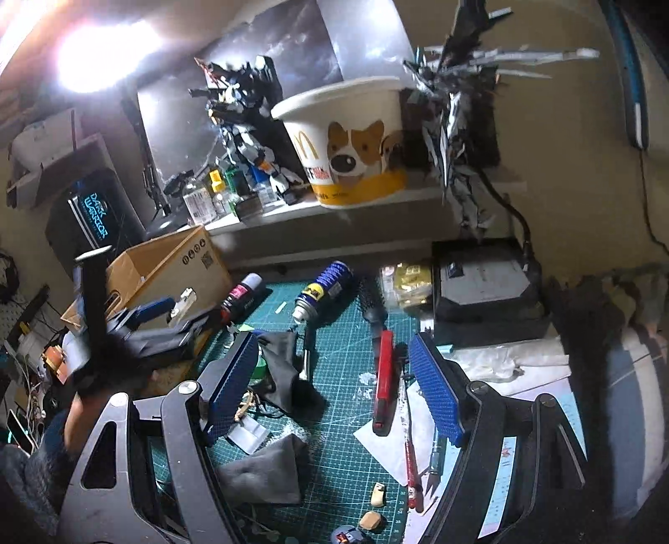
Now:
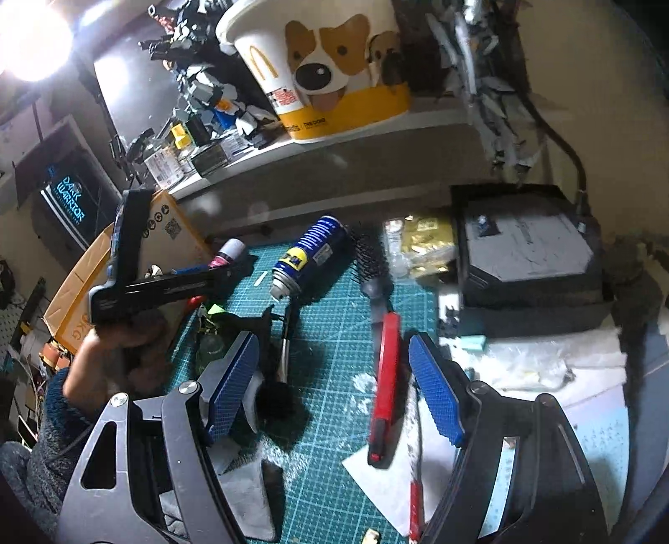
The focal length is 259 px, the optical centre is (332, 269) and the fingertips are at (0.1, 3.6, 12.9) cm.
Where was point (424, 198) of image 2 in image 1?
[411, 251]
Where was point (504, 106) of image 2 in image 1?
[470, 186]
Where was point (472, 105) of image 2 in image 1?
[447, 187]
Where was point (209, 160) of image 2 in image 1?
[248, 209]
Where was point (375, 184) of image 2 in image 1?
[374, 239]
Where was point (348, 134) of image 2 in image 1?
[362, 205]
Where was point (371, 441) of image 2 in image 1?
[374, 415]
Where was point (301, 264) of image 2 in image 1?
[319, 296]
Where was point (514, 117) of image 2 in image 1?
[477, 192]
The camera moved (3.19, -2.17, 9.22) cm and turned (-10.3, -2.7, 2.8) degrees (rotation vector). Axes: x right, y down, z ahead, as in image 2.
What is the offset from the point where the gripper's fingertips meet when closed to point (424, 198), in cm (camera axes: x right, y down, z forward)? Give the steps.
In image 1: (411, 251)
Lens distortion: small
With the camera's turn undone = (411, 251) rotated by (10.3, 2.7, -2.8) degrees = (425, 198)
Shift in x = 425 - 424 = 1 px, too small to triangulate
Depth by eye ~ 31.1 cm
Right of the camera ~ 11.9 cm
Down from the camera ~ -9.2 cm
From the fingertips = (right, down, depth) - fingertips = (11.9, -9.2, 31.1) - (0.1, 3.6, 12.9) = (11.8, -12.8, 18.2) cm
Between the fingers? no
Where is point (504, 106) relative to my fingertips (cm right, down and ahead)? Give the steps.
In image 1: (470, 186)
Lens distortion: too large to triangulate
Depth by eye ~ 14.1 cm
Right of the camera ~ 13.7 cm
Down from the camera ~ -13.0 cm
From the fingertips = (right, down, depth) - fingertips = (13.7, -13.0, 14.1) - (0.1, 3.6, 12.9) = (13.6, -16.6, 1.2) cm
Between the fingers? no
